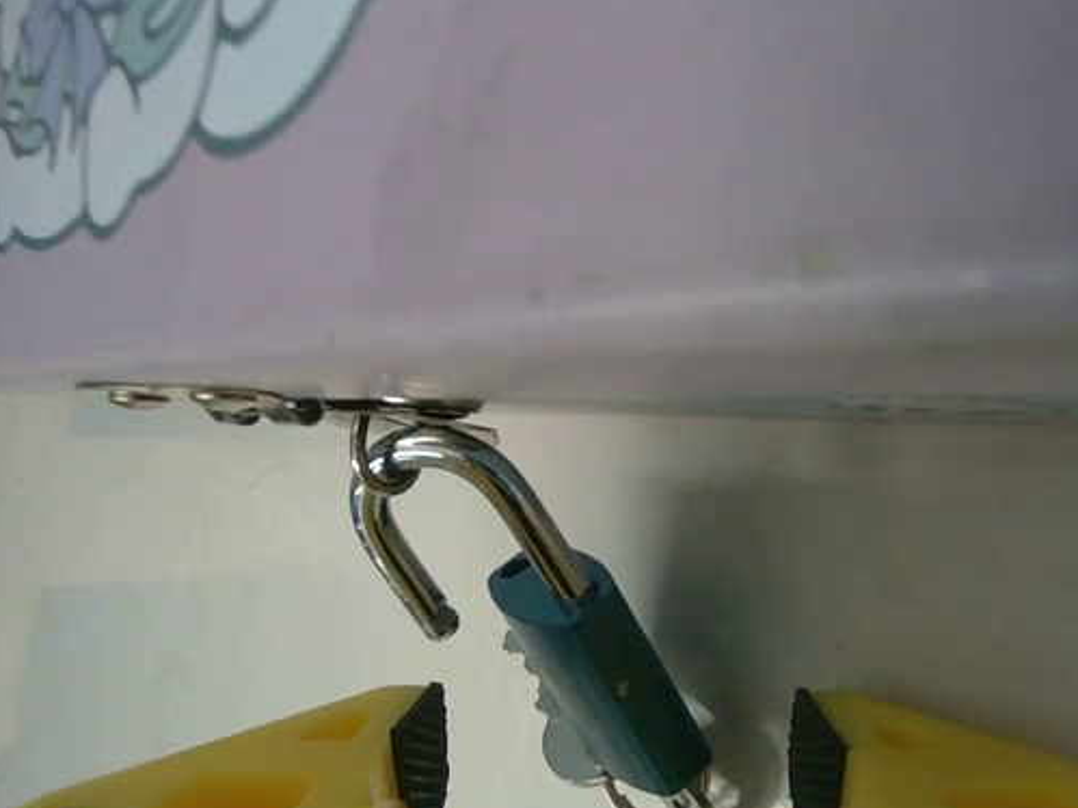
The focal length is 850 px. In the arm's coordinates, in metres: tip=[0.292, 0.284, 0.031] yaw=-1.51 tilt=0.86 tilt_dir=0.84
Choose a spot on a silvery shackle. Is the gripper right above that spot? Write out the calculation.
Silvery shackle: at (543, 541)
Spot straight below the gripper: (622, 729)
Error right in the image ≈ -0.001 m
Error up in the image ≈ 0.021 m
Image right, in the arm's axes = (cos(yaw), sin(yaw)) = (cos(-1.51), sin(-1.51)) = (0.061, -0.998)
Image up, in the arm's axes = (-sin(yaw), cos(yaw)) = (0.998, 0.061)
Move = error right × image right + error up × image up = -0.001 × (0.061, -0.998) + 0.021 × (0.998, 0.061) = (0.021, 0.002) m
Target = tip + move = (0.292, 0.284) + (0.021, 0.002) = (0.313, 0.286) m
Distance to move = √(0.021² + 0.002²) = 0.021 m
Lined up (within 0.02 m)? 0.021 ≥ 0.02, so no
